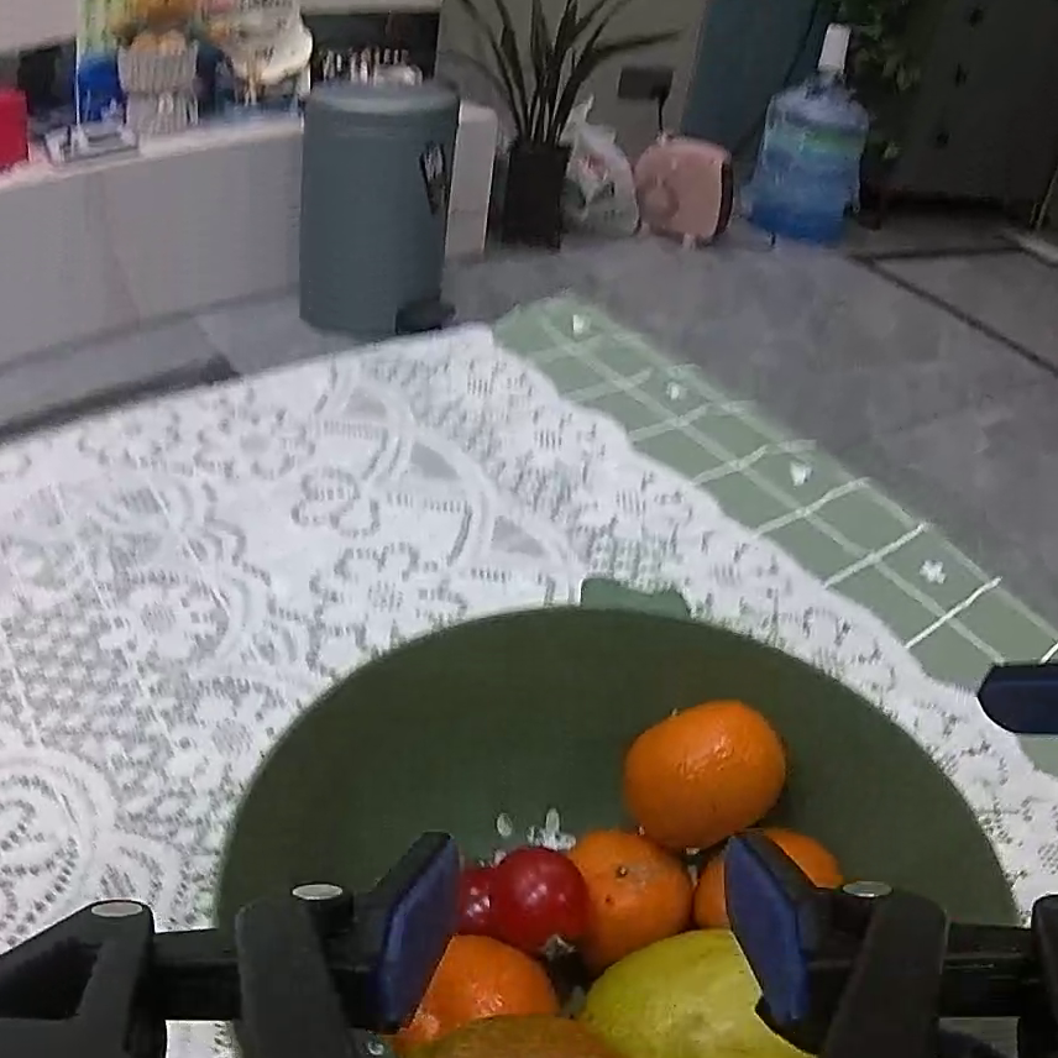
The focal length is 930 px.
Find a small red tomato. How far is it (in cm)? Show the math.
Pixel: (540, 902)
Edge pixels: (540, 848), (540, 954)
Span in pixels = 954 - 848 = 106 px
Real span ≈ 2.9 cm
Distance from the camera = focal length · real span / span in pixels = 930 · 2.9 / 106 = 25.4 cm
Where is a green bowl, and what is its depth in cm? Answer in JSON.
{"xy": [513, 719], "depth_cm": 28.3}
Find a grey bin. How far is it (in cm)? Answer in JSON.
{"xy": [376, 139], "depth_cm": 123.1}
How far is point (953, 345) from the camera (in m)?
1.87
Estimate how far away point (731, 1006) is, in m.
0.21
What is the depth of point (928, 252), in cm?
241.2
